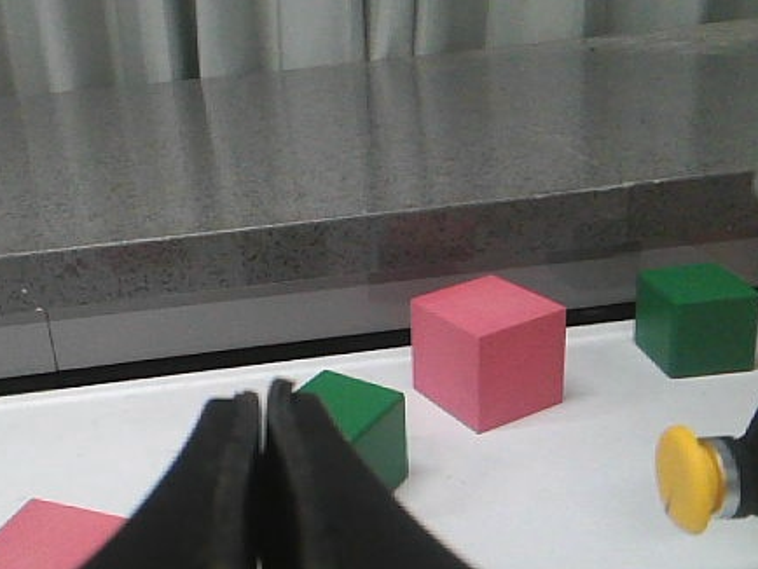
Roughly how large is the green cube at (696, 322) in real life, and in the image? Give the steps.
True size ≈ 6.6 cm
Endpoints: (696, 264), (696, 374)
Size in pixels = 374 - 264 = 110 px
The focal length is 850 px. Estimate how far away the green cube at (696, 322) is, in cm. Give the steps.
Distance from the camera = focal length · true size / size in pixels = 850 · 6.6 / 110 = 51.0 cm
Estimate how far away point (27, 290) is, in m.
0.533
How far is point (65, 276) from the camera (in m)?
0.530
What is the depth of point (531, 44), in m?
1.119
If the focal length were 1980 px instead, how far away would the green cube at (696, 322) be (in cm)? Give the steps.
Distance from the camera = focal length · true size / size in pixels = 1980 · 6.6 / 110 = 118.8 cm
